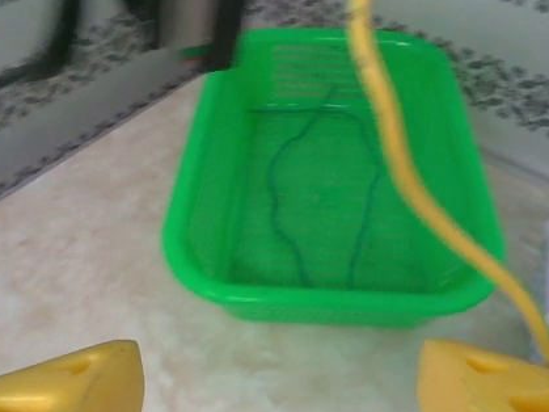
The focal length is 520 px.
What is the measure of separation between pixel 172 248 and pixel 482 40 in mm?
404

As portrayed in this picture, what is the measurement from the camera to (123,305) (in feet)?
1.569

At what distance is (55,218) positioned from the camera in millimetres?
549

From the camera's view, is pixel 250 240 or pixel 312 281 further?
pixel 250 240

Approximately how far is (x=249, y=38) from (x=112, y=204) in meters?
0.248

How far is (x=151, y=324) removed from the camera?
0.465m

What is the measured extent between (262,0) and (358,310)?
0.523 meters

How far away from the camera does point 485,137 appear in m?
0.617

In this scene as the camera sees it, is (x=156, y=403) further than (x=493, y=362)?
Yes

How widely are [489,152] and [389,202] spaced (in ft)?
0.523

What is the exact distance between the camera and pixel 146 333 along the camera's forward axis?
0.459 meters

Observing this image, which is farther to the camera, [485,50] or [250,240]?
[485,50]

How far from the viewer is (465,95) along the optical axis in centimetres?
60.3

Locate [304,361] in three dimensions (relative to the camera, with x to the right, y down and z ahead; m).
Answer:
(0.025, 0.129, 0.440)

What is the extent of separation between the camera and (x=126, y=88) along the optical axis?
709 millimetres

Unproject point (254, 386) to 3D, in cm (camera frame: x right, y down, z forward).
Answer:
(-1.6, 14.5, 42.6)

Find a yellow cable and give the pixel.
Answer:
(383, 120)

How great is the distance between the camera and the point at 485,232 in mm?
403
